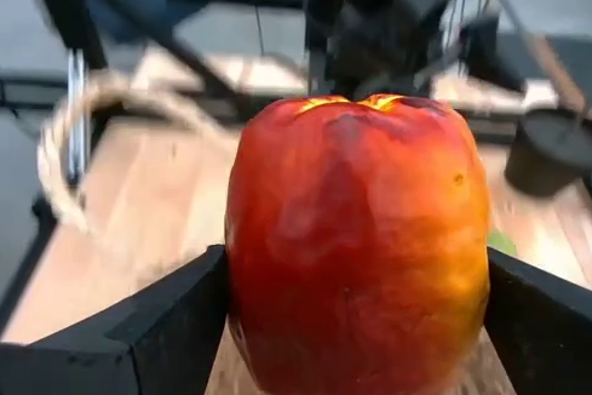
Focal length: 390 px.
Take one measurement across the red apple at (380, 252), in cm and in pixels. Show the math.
Actual size ≈ 5.8 cm
Endpoints: (228, 252), (486, 252)
Apparent size = 486 - 228 = 258 px
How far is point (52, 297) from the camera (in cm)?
41.0
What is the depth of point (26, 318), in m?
0.394
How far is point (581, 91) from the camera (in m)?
2.287
